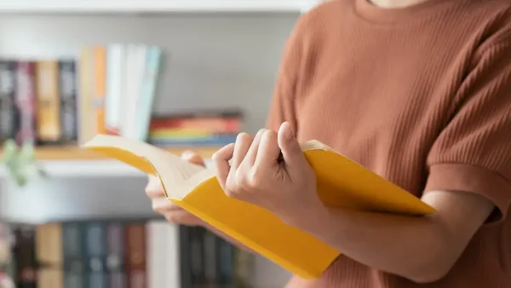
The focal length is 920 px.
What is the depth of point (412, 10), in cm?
92.2
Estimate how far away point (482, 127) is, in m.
0.831
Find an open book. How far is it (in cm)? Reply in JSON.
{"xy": [257, 219], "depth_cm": 83.5}
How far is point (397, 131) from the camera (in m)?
0.882
